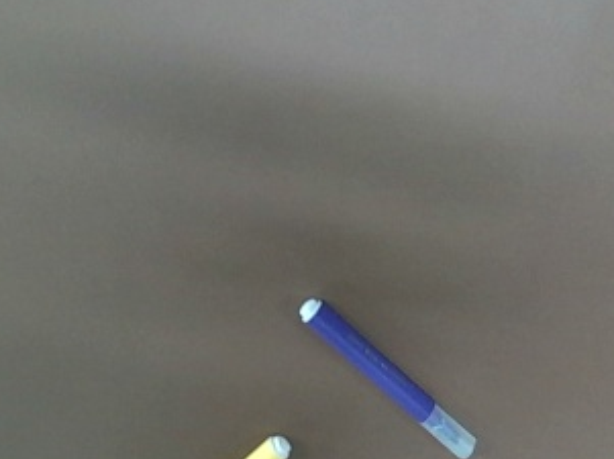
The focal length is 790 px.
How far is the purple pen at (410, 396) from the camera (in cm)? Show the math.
True span ≈ 13.7 cm
Edges: (304, 303), (472, 451)
Span in the image = √((472 − 304)² + (451 − 303)²) = 224 px
Depth = focal length × true span ÷ span in the image = 790 × 13.7 ÷ 224 = 48.3 cm
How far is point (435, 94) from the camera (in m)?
0.421
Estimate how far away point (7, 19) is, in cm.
40.8
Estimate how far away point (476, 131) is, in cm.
42.7
